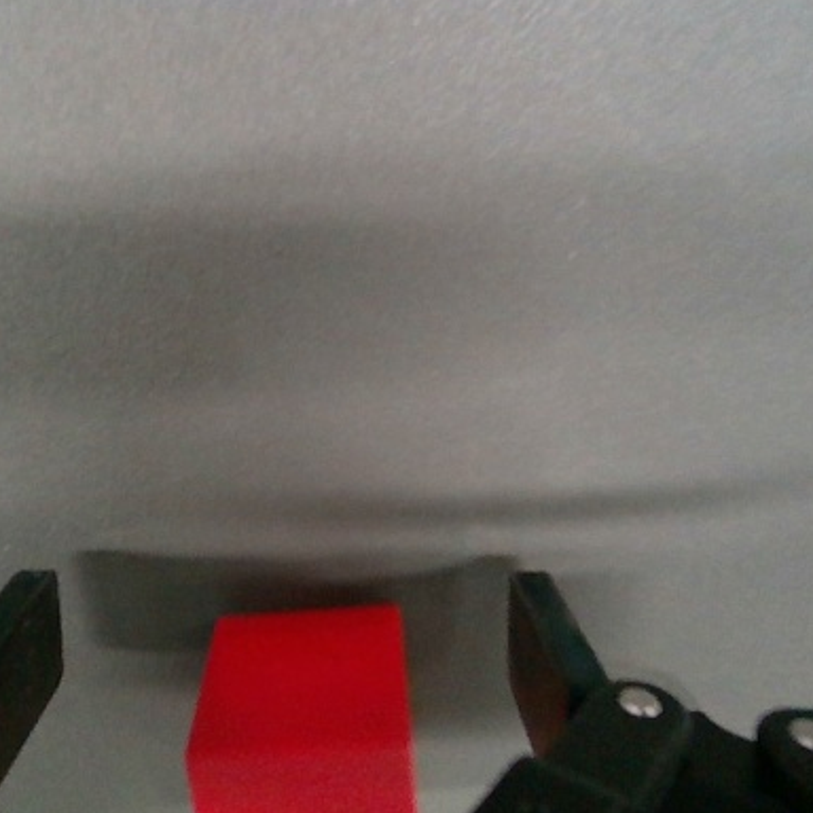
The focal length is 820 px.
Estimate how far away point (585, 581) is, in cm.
15.1
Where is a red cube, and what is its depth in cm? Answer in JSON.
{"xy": [299, 718], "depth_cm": 12.6}
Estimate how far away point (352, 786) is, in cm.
12.1
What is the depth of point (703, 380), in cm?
14.1
